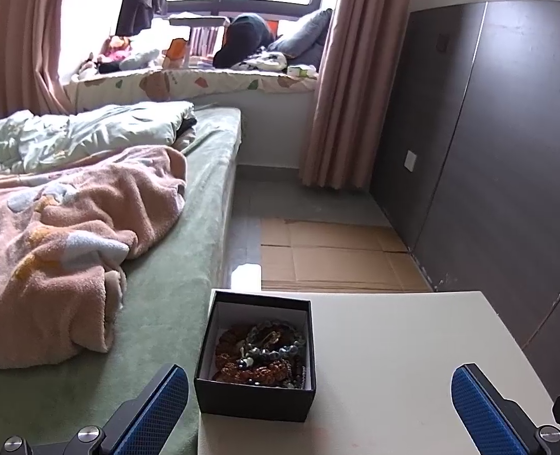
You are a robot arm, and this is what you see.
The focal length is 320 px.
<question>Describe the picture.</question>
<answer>A bedroom with a green-covered bed, a cushioned window ledge and pink curtains, seen behind a white table holding an open box of beaded jewelry between two blue gripper fingers.</answer>
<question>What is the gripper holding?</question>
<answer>The gripper isn't holding anything.</answer>
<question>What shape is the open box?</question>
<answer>The open box is square.</answer>
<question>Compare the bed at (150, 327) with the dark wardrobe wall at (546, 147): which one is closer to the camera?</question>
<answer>bed</answer>
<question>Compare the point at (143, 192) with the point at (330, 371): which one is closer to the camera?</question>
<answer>point at (330, 371)</answer>
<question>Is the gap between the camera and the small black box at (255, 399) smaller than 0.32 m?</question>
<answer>yes</answer>
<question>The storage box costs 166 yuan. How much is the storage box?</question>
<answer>166 yuan</answer>
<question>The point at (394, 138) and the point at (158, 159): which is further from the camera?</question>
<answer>point at (394, 138)</answer>
